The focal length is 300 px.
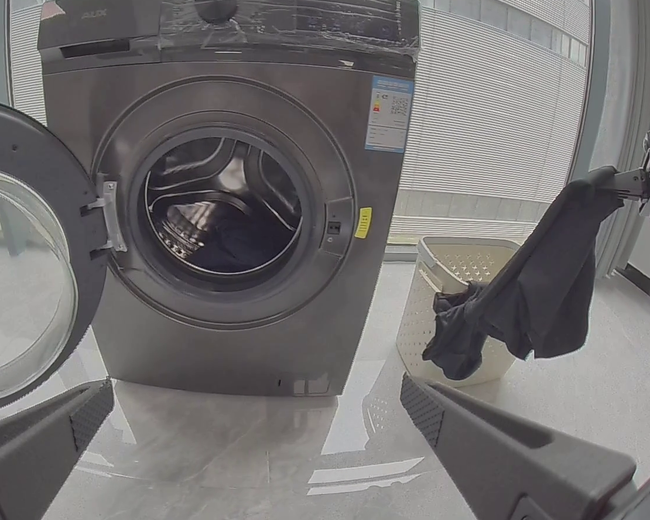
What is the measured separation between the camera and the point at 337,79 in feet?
1.275

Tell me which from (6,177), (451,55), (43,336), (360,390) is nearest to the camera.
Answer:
(6,177)

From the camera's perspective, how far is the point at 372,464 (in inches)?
24.15

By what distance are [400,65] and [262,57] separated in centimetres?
20.0

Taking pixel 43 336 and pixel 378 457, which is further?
pixel 378 457

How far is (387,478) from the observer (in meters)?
0.590

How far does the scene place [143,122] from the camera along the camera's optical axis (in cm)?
36.6

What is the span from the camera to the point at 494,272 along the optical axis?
95.3 cm

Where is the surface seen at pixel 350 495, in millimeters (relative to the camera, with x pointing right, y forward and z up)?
(74, 547, -475)

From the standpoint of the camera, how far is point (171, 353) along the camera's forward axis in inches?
23.29

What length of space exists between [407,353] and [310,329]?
0.392 metres

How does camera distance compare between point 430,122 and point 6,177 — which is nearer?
point 6,177

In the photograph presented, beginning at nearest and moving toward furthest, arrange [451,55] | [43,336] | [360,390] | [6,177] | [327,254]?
[6,177] < [43,336] < [327,254] < [360,390] < [451,55]

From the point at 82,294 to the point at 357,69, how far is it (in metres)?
0.549

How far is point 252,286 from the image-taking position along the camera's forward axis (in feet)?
1.813

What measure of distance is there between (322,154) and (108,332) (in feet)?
1.870

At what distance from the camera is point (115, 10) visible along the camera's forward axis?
0.874 feet

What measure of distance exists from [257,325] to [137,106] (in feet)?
1.459

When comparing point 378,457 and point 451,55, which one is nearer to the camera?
point 378,457

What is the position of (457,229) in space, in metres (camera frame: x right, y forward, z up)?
(0.687, 1.560, 0.144)

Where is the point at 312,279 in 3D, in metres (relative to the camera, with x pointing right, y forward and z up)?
(-0.022, 0.556, -0.036)

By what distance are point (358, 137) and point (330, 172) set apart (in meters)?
0.068

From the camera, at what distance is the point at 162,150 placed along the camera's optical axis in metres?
0.391
